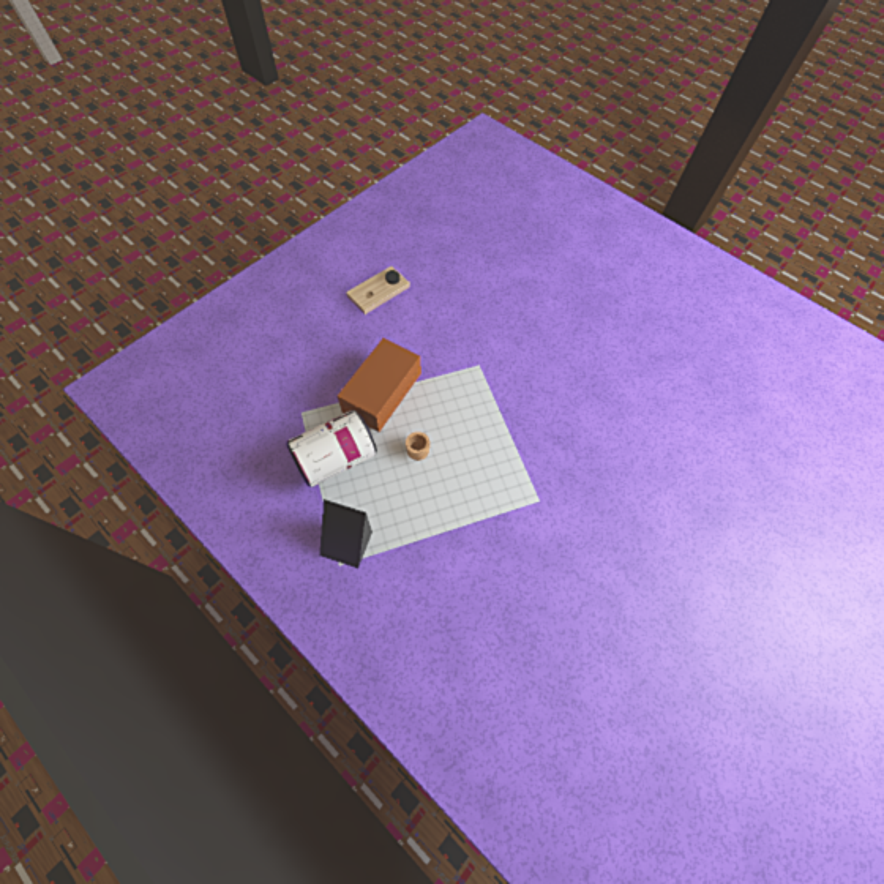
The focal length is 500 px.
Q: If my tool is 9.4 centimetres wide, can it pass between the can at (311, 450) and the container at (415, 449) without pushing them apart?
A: No
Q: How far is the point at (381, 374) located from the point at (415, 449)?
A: 12.5 centimetres
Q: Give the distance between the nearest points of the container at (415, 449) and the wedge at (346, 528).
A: 12.5 centimetres
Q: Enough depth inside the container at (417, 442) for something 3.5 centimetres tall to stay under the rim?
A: No
